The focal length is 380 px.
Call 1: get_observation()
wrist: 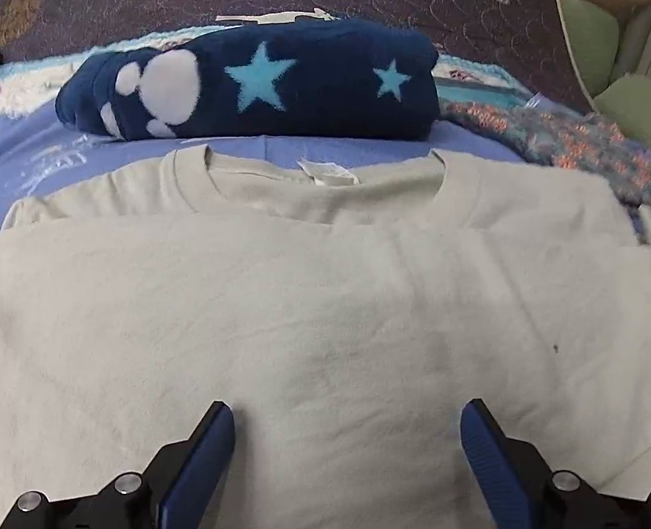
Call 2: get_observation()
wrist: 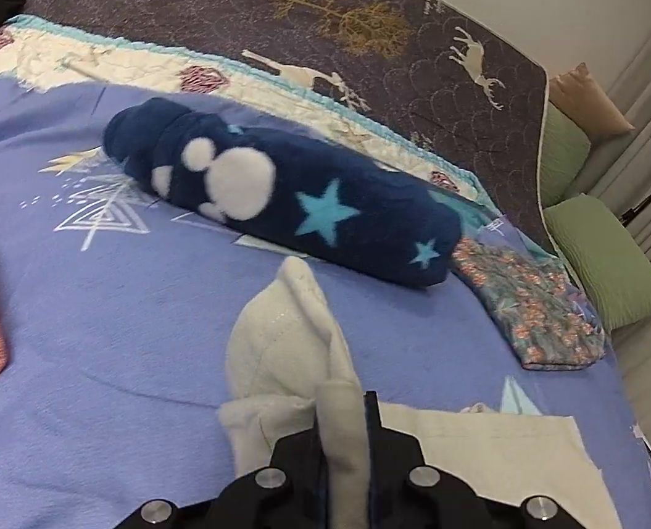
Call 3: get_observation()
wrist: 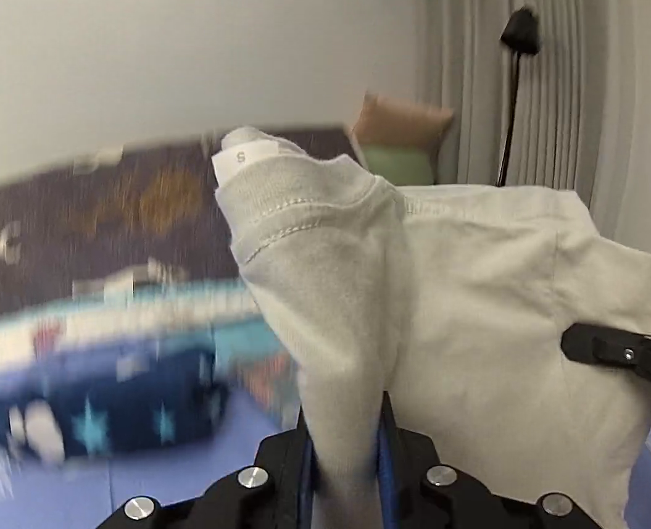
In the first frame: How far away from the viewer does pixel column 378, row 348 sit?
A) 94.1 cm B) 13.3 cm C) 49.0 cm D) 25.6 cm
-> B
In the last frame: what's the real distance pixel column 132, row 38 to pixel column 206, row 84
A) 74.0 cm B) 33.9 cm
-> B
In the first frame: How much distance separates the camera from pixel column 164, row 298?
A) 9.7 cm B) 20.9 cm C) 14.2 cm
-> C
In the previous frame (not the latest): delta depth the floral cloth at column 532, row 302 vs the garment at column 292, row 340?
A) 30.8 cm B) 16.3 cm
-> A
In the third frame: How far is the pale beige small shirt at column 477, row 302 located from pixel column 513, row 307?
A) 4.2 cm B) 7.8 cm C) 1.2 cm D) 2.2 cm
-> D
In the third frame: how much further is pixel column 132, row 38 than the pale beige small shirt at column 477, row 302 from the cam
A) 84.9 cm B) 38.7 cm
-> A
